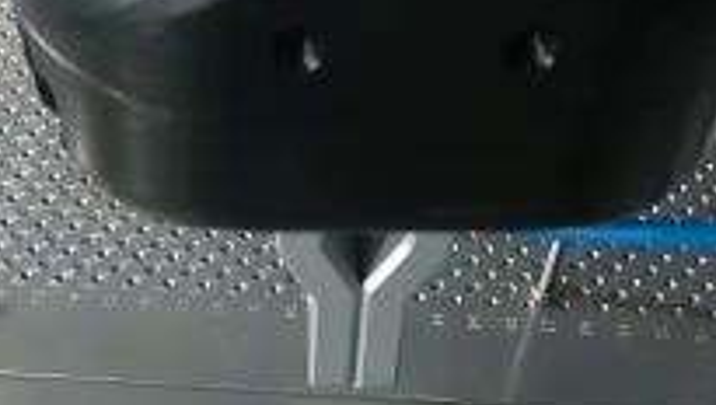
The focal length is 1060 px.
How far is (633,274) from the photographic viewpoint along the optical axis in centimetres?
61.3

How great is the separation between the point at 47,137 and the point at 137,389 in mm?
209

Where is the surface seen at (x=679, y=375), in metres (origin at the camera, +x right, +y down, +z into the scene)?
(0.167, 0.091, 0.563)

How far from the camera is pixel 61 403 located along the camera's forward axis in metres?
0.518

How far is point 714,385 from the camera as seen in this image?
1.835 ft

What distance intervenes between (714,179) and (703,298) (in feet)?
0.332

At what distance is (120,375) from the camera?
1.751 ft

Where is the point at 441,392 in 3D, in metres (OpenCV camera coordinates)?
(0.043, 0.098, 0.543)

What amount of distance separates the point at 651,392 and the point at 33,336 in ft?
1.063

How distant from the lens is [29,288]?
1.877 feet

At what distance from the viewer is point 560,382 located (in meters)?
0.554

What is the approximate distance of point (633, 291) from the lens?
604 mm

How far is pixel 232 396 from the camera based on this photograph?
0.530 meters

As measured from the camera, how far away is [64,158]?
0.651 metres

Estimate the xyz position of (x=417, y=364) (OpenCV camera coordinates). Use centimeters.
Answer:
(3.1, 8.5, 55.5)

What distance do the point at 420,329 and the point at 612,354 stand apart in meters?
0.101

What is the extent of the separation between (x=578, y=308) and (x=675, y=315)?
0.052 metres

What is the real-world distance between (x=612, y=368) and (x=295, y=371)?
16.7cm
